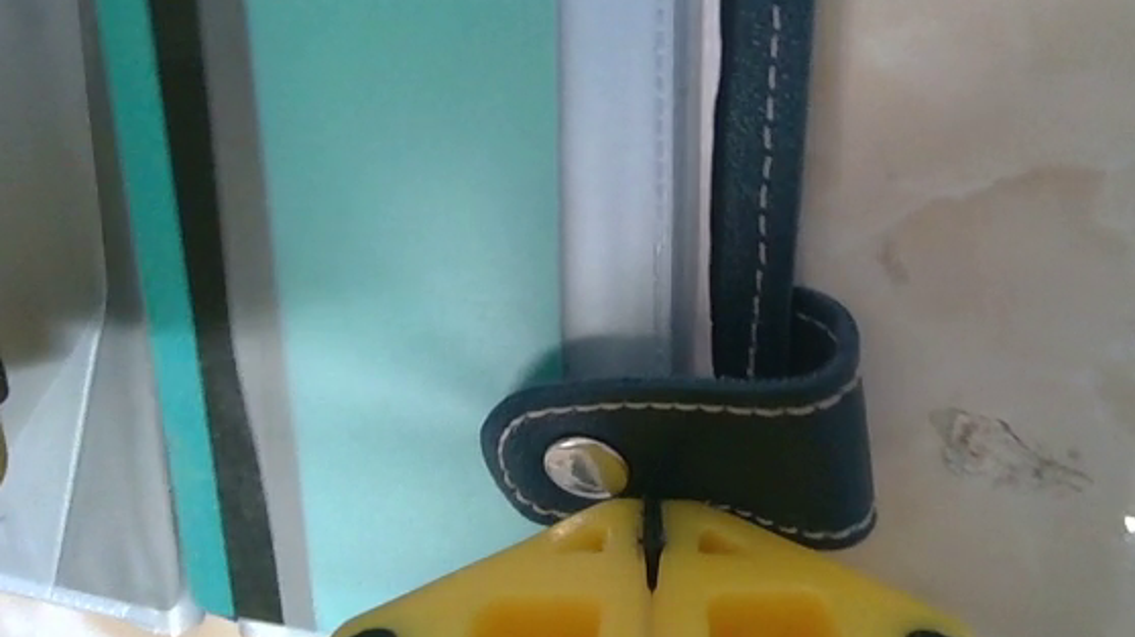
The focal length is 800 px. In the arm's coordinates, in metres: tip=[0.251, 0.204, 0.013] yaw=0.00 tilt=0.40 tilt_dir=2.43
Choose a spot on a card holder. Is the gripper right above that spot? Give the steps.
Card holder: at (761, 436)
Spot straight below the gripper: (670, 518)
Offset right in the image ≈ 0.013 m
Offset up in the image ≈ 0.019 m
Image right, in the arm's axes = (cos(yaw), sin(yaw)) = (cos(0.00), sin(0.00)) = (1.000, 0.000)
Image up, in the arm's axes = (-sin(yaw), cos(yaw)) = (0.000, 1.000)
Move = offset right · image right + offset up · image up = 0.013 · (1.000, 0.000) + 0.019 · (0.000, 1.000) = (0.013, 0.019) m
Target = tip + move = (0.251, 0.204) + (0.013, 0.019) = (0.264, 0.223) m
Distance to move = √(0.013² + 0.019²) = 0.023 m
Lined up (within 0.02 m)? 0.023 ≥ 0.02, so no
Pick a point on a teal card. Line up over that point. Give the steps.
Teal card: at (403, 74)
Spot straight below the gripper: (670, 518)
Offset right in the image ≈ -0.027 m
Offset up in the image ≈ 0.054 m
Image right, in the arm's axes = (cos(yaw), sin(yaw)) = (cos(0.00), sin(0.00)) = (1.000, 0.000)
Image up, in the arm's axes = (-sin(yaw), cos(yaw)) = (0.000, 1.000)
Move = offset right · image right + offset up · image up = -0.027 · (1.000, 0.000) + 0.054 · (0.000, 1.000) = (-0.027, 0.054) m
Target = tip + move = (0.251, 0.204) + (-0.027, 0.054) = (0.224, 0.258) m
Distance to move = √((-0.027)² + 0.054²) = 0.060 m
Lined up already (within 0.02 m)? 0.060 ≥ 0.02, so no
